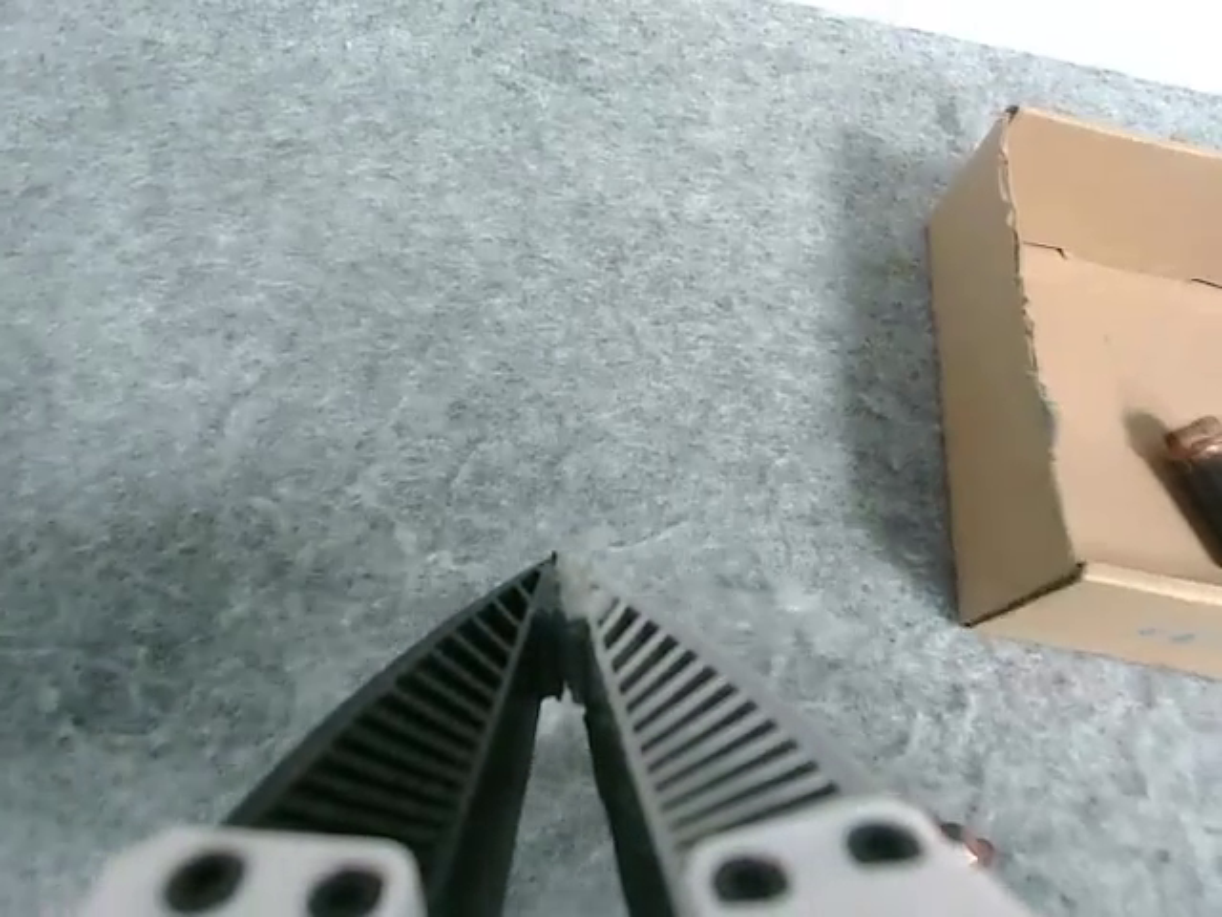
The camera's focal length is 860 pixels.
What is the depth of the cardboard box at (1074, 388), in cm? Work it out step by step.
Actual size ≈ 15.6 cm
Edge pixels: (1074, 119), (1074, 650)
Size in the image = 650 - 119 = 531 px
Distance from the camera = focal length · actual size / size in the image = 860 · 15.6 / 531 = 25.3 cm
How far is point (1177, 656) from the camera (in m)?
0.23
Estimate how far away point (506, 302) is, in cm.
25.8
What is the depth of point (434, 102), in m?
0.29
